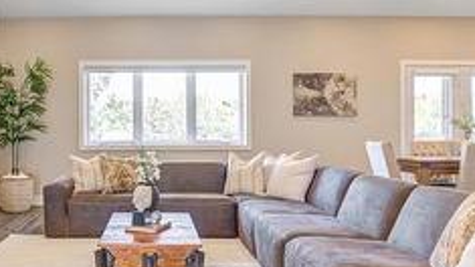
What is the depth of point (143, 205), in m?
4.281
